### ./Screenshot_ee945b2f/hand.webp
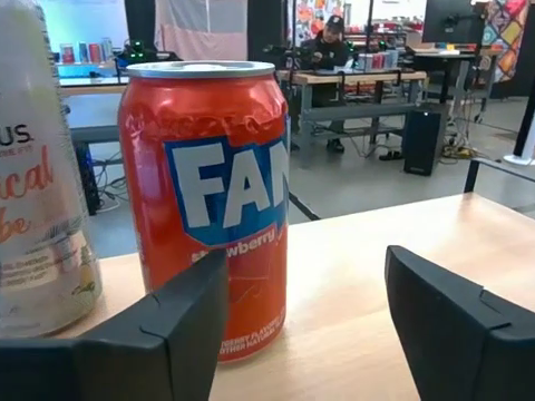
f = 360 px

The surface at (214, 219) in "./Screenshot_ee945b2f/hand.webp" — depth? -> Roughly 0.13 m from the viewpoint.
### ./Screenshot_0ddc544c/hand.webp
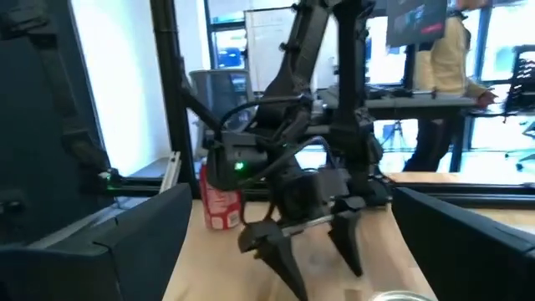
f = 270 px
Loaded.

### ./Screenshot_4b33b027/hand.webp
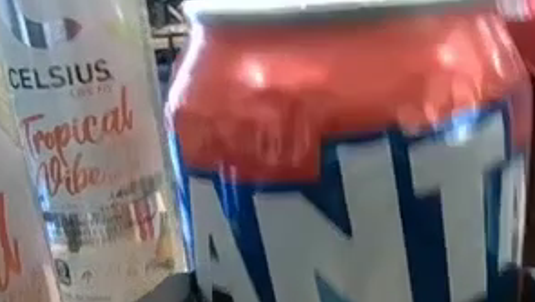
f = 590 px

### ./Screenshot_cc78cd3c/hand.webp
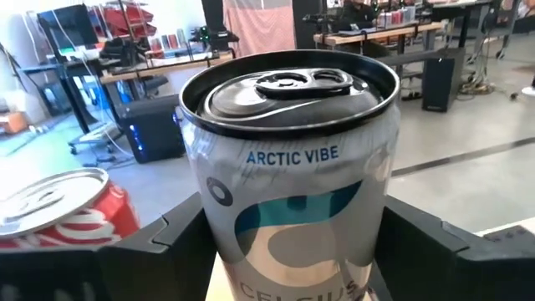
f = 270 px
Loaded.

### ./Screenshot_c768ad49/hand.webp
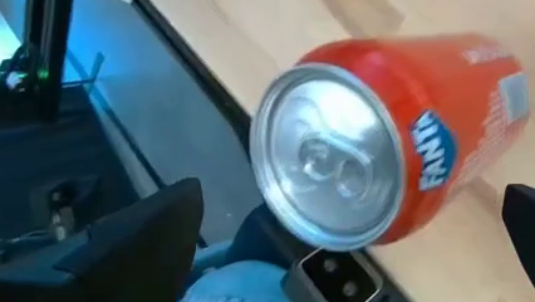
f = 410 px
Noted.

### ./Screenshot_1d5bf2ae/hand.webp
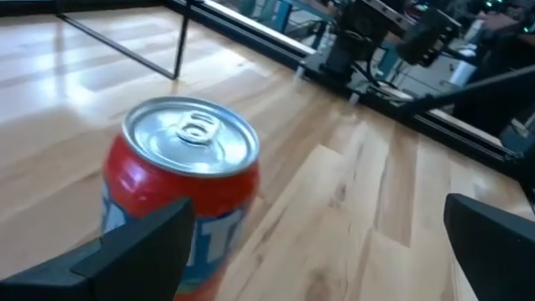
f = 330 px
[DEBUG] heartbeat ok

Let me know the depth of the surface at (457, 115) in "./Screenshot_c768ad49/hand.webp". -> Depth: 0.11 m.
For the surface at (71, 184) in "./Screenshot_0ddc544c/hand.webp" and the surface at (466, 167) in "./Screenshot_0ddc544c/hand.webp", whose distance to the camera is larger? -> That's the surface at (466, 167) in "./Screenshot_0ddc544c/hand.webp".
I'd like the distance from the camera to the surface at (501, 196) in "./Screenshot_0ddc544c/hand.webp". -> Roughly 0.50 m.
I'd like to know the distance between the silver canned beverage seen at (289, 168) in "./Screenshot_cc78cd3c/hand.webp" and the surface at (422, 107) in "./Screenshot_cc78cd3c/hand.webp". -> It comes to 3.49 m.
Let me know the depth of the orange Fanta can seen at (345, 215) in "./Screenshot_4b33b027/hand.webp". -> About 0.08 m.
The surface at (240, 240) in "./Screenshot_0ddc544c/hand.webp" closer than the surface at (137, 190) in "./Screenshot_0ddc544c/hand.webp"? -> Yep
